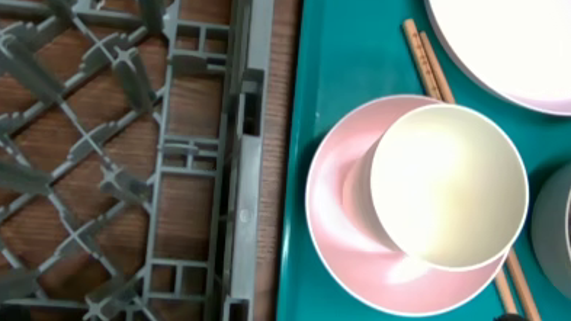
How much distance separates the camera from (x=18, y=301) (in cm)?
24.6

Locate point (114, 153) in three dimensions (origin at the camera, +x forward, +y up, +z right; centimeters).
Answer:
(27.9, 0.4, -10.3)

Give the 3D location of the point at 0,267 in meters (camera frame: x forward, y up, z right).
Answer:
(0.262, -0.062, -0.164)

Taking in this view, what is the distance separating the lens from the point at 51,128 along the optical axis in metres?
0.277

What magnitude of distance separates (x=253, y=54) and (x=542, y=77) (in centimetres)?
23.5

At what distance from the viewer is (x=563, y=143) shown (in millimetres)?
335

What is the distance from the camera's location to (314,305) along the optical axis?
28.8cm

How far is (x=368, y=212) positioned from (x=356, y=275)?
0.050 m

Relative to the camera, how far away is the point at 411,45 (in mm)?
321

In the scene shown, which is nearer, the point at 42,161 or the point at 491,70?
the point at 42,161

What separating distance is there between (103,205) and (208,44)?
0.384 ft

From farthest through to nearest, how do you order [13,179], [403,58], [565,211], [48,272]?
[403,58] → [565,211] → [48,272] → [13,179]

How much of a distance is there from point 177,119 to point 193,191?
0.045 m

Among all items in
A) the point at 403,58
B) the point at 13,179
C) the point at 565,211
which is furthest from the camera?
the point at 403,58

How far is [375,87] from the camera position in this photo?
31.6cm

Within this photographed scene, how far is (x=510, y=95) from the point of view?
0.322m

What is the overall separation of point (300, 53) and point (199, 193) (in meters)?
0.108

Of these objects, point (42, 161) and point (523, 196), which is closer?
point (523, 196)

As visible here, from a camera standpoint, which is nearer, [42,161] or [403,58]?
[42,161]

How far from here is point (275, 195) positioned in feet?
0.965

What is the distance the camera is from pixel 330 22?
1.042 feet

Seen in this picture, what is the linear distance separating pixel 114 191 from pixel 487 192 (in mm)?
176

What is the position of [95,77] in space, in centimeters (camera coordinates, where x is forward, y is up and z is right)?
(28.7, 5.1, -11.8)
